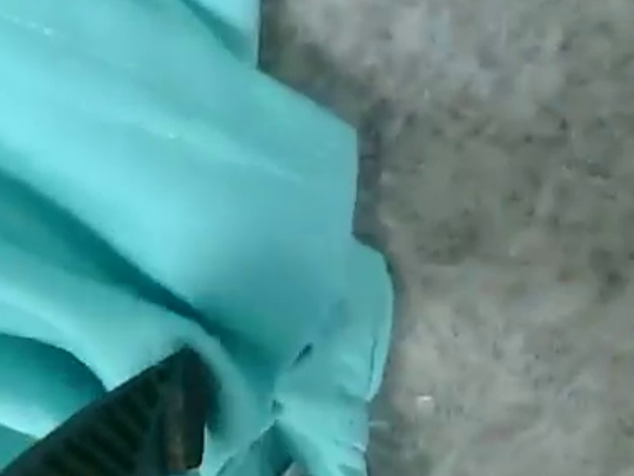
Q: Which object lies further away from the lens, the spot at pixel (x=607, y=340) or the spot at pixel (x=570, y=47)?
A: the spot at pixel (x=607, y=340)
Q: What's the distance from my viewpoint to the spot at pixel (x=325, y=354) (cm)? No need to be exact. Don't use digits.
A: fourteen centimetres
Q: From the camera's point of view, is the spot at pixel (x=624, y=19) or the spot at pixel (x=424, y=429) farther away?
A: the spot at pixel (x=424, y=429)
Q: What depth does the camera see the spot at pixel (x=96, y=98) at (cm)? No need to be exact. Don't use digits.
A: twelve centimetres
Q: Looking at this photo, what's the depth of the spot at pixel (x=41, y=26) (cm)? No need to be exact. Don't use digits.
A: twelve centimetres
